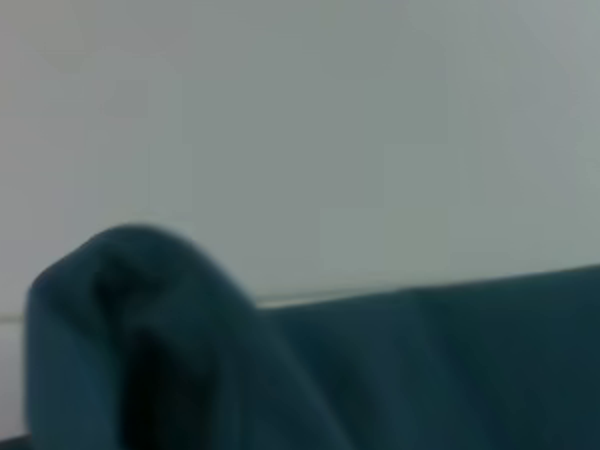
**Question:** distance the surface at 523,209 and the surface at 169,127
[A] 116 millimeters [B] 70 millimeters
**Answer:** A

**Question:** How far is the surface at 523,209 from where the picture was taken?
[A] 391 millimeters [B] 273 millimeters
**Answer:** A

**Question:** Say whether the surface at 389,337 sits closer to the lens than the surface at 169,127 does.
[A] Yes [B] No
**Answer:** A

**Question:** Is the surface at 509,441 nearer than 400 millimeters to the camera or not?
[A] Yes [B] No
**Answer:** A

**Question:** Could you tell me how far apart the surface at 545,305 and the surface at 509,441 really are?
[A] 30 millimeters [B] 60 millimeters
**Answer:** B

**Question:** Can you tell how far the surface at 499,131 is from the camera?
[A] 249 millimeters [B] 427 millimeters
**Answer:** B

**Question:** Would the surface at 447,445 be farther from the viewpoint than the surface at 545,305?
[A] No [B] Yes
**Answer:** A

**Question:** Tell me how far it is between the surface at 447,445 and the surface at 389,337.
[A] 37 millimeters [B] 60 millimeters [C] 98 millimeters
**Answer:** A

